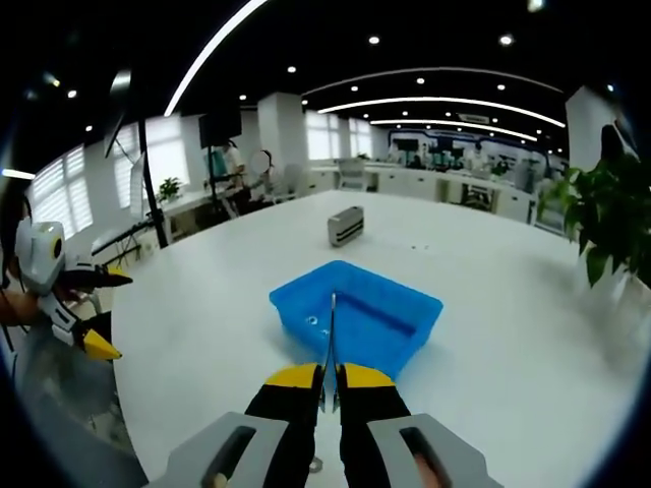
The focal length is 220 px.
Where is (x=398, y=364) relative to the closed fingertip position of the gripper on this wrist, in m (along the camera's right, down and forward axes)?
(0.053, 0.022, 0.028)

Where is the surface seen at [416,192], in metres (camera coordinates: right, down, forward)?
(1.077, -0.831, 2.374)

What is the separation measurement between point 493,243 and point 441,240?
0.545ft

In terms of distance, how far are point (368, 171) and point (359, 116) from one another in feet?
13.312

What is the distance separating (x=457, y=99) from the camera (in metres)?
2.832

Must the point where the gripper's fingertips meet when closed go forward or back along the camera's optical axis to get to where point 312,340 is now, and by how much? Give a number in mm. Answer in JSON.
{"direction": "forward", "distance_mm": 89}

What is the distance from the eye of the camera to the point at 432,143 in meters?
4.425

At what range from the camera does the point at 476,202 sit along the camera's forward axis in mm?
3652

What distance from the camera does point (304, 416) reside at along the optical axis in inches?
2.26

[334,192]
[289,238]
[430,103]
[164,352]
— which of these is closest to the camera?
[164,352]

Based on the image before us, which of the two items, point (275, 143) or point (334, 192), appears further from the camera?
point (275, 143)

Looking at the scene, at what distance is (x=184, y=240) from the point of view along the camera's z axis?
0.637m

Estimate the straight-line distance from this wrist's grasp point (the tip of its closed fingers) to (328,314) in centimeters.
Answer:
16.0

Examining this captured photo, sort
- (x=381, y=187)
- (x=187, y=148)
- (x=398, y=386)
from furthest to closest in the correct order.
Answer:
(x=187, y=148), (x=381, y=187), (x=398, y=386)

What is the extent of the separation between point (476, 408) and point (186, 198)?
288.5cm

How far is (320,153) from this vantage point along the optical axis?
17.152 feet

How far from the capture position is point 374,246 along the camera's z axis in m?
0.473

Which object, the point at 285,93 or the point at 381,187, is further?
the point at 285,93

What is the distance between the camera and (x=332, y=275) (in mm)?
310

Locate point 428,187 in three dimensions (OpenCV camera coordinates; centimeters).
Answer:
(119.3, -87.0, 225.1)

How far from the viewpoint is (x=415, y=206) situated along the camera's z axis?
2.558ft

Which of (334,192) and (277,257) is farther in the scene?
(334,192)

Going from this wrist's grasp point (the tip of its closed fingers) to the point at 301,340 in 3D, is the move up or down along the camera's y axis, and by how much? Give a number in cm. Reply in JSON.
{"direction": "down", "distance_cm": 3.1}

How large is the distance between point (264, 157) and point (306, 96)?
3.324 m

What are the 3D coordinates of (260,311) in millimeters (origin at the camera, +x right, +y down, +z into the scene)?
(-99, 75, 300)

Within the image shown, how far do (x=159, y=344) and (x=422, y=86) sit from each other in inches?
201.78

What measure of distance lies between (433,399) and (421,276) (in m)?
0.232
